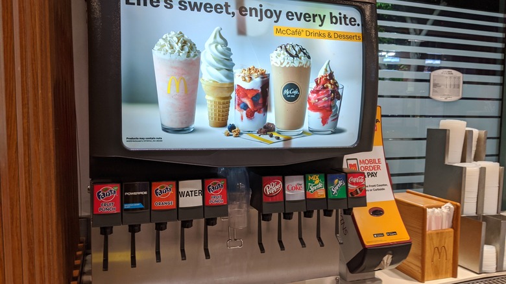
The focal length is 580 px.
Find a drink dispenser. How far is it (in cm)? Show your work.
Pixel: (106, 213)
Endpoints: (105, 270), (106, 183)
Span in pixels = sqrt((106 - 105)^2 + (270 - 183)^2) = 87 px
True span ≈ 22.0 cm
Distance = focal length * true span / span in pixels = 580 * 22.0 / 87 = 146.7 cm
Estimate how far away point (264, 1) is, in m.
1.549
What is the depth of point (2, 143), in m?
1.108
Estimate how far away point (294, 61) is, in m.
1.570
